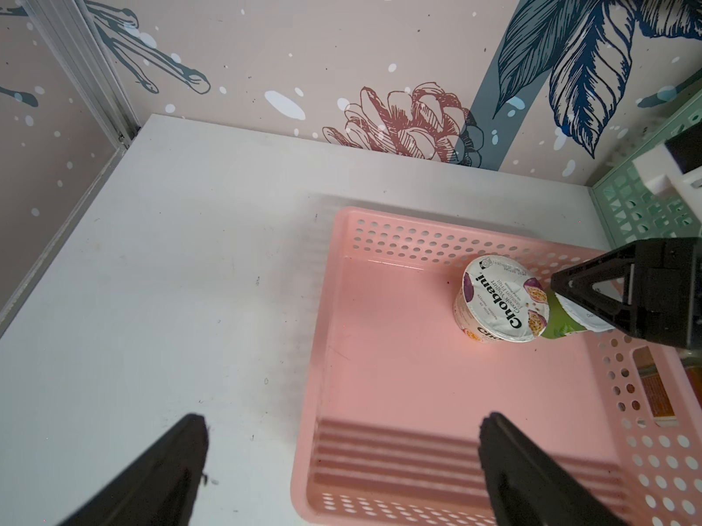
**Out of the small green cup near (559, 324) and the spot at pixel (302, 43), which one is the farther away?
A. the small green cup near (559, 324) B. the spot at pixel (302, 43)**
B

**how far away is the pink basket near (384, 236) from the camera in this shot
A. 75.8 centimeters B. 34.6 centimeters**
B

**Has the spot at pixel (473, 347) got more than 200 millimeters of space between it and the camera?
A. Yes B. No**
A

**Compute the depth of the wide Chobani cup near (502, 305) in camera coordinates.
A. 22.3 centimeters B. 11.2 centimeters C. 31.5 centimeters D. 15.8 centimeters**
C

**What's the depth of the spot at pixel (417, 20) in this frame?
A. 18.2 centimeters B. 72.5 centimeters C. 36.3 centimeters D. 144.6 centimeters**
C

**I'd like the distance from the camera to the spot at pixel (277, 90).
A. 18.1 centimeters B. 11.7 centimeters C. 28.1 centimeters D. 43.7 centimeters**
D

